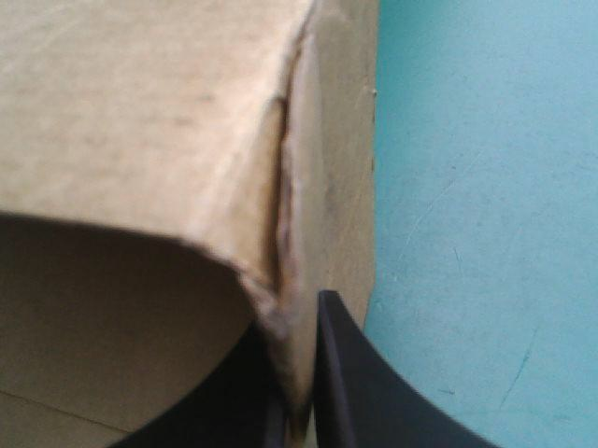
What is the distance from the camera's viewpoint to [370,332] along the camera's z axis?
8.51 inches

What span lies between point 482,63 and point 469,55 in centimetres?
1.1

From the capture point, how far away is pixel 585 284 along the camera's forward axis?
0.692 feet

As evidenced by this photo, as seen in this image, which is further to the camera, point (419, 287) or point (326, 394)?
point (419, 287)

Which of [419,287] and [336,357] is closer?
[336,357]

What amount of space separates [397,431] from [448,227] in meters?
0.188

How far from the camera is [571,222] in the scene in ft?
0.743

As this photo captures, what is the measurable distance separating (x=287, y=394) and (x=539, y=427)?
0.515ft

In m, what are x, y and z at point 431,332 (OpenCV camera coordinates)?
(0.061, 0.060, 0.212)

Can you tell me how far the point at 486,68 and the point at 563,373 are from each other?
177 millimetres

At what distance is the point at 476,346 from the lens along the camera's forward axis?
0.207 m

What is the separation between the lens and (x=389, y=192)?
0.841 feet

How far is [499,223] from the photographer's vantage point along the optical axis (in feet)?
0.771

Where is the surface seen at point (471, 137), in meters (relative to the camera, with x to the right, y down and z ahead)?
(0.098, -0.037, 0.262)

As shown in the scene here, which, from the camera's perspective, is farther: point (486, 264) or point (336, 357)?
point (486, 264)

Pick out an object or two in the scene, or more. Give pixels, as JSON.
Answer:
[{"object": "box", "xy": [141, 104]}]

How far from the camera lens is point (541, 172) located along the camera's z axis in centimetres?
24.3

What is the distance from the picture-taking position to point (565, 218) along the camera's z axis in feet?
0.748
